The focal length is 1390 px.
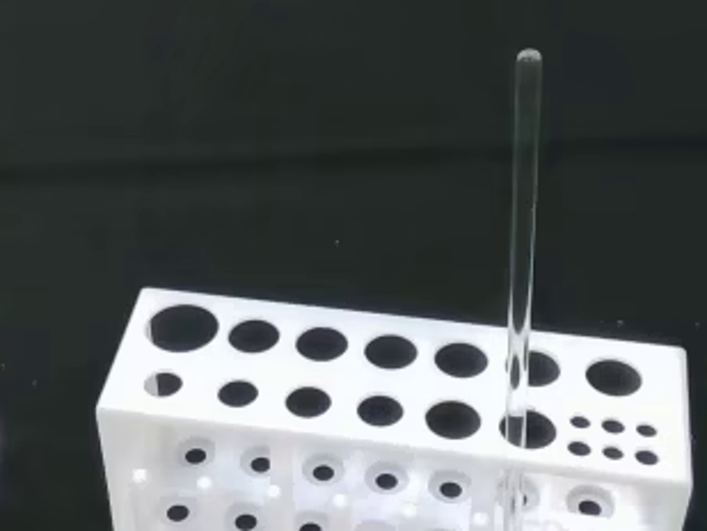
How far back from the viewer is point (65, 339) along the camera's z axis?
692 millimetres

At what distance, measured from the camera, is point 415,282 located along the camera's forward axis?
726 mm

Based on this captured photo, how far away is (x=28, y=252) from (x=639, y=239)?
326 mm

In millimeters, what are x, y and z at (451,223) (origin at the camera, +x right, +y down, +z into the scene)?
(53, -23, 761)

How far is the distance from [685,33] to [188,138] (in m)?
0.327

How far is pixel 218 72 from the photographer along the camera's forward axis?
86.7cm

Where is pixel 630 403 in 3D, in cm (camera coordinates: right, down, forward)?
(10.6, 5.3, 54.9)

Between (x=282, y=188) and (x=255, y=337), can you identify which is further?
(x=282, y=188)

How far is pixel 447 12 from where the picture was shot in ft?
3.010

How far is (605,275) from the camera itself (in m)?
0.732

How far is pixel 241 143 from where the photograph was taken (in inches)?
31.98

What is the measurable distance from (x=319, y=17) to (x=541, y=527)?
0.460m

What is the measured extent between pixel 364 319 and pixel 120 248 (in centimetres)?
21.0

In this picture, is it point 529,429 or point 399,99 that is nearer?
point 529,429

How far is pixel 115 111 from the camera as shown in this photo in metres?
0.836

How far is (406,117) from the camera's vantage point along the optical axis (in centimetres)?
83.2

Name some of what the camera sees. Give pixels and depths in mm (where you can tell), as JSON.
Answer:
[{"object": "thin clear glass rod", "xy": [522, 239]}, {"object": "white test tube rack", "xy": [394, 468], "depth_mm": 544}]

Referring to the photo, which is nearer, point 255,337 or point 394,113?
point 255,337
